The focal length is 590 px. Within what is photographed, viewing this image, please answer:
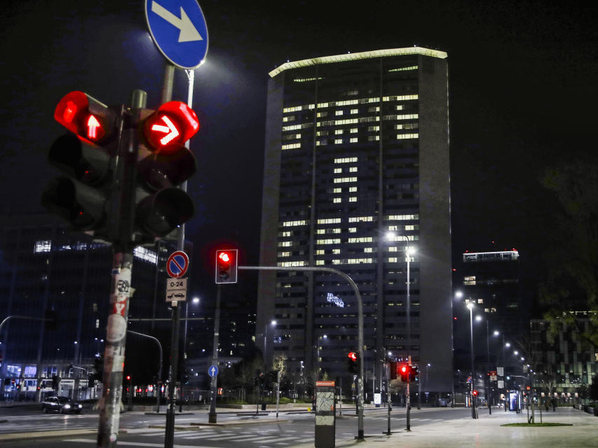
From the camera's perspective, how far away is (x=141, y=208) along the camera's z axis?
481 cm

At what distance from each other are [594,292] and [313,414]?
33.4 metres

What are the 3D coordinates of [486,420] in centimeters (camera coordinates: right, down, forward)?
(1449, 1523, 4546)

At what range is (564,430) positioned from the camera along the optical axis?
30.7m

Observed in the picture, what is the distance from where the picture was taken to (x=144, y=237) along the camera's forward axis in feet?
15.9

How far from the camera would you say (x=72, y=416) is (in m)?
46.9

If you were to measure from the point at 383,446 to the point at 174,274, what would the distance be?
12880 millimetres

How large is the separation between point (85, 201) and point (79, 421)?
38017 mm

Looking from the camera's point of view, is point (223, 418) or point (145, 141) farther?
point (223, 418)

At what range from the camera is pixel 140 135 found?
16.0 feet

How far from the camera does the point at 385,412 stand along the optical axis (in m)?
67.6

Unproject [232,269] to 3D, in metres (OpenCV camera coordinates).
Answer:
(-2.03, 1.40, 17.99)

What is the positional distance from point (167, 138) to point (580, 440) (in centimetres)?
2374

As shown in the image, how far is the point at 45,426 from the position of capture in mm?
31910

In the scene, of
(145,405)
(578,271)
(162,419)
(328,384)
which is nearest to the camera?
(328,384)

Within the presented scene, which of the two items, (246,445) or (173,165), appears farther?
(246,445)

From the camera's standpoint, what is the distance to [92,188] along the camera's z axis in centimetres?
467

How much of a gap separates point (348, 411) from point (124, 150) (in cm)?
6899

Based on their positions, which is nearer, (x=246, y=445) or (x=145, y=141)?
(x=145, y=141)

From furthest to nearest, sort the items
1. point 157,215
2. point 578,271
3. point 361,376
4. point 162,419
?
1. point 162,419
2. point 578,271
3. point 361,376
4. point 157,215

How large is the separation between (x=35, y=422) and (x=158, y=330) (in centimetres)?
4305

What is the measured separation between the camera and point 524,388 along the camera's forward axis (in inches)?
2918

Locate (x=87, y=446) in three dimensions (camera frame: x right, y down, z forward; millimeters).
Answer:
(-7109, 7498, 19929)
